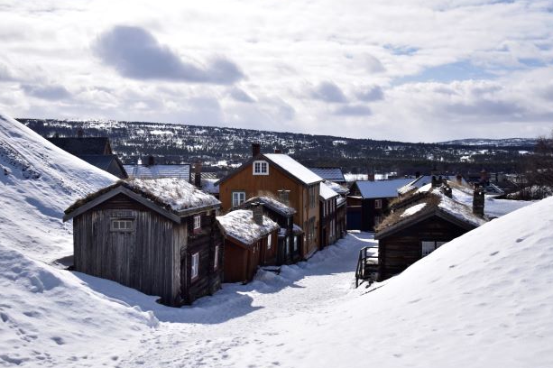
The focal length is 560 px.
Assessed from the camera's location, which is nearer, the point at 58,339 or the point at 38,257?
the point at 58,339

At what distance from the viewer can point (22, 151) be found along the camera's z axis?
41.8 metres

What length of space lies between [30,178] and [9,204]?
5348mm

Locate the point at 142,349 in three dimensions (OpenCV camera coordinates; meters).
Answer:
(-3.60, 4.47, 15.12)

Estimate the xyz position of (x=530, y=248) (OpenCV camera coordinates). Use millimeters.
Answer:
(6119, 1552, 13454)

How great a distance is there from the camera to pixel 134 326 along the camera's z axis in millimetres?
17453

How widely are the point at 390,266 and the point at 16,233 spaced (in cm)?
1953

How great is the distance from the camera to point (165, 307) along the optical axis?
70.3 ft

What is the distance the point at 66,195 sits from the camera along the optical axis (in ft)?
126

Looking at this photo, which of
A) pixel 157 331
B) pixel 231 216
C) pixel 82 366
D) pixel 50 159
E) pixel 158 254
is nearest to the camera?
pixel 82 366

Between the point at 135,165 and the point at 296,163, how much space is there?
2847cm

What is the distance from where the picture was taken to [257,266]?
114ft

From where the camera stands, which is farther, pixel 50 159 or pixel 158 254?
pixel 50 159

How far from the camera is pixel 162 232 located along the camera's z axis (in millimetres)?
22401

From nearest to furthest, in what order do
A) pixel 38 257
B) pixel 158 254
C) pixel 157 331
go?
1. pixel 157 331
2. pixel 158 254
3. pixel 38 257

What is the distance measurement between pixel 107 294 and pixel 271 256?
64.3 ft

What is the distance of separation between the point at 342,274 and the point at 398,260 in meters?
12.4

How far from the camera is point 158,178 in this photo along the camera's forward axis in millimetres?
24898

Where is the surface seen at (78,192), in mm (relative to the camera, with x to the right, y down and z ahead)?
(-14161, 613, 40055)

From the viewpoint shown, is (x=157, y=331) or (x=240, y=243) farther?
(x=240, y=243)

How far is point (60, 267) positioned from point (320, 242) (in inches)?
1301

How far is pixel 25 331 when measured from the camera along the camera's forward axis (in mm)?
14347

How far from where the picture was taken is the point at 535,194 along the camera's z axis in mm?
59698
